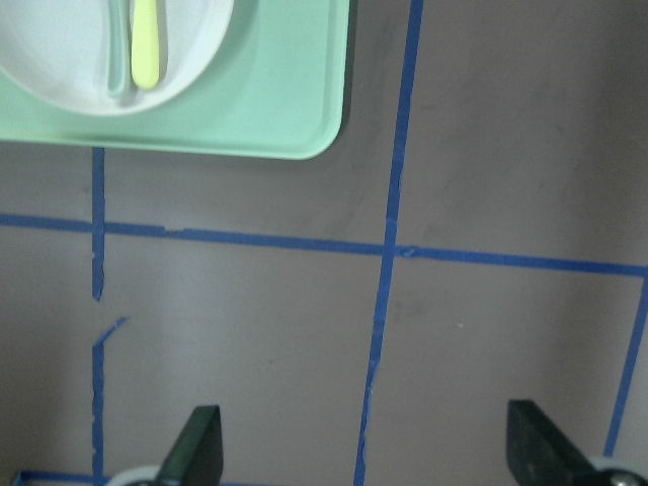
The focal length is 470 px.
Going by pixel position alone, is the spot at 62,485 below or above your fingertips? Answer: The spot at 62,485 appears below the fingertips in the image.
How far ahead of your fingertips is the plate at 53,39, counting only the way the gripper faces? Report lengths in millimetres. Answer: Approximately 214 mm.
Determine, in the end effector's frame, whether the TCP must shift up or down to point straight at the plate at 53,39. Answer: Move the gripper up.
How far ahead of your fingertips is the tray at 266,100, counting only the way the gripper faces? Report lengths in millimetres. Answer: Approximately 227 mm.
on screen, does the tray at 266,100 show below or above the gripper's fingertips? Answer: In the picture, the tray at 266,100 is above the gripper's fingertips.
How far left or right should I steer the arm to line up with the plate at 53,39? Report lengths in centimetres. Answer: For the plate at 53,39: 22.1 cm left.
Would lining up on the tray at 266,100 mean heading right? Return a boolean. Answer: False
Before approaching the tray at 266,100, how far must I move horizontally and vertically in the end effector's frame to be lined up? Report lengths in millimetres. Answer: It's 61 mm left and 149 mm up in the gripper's frame.
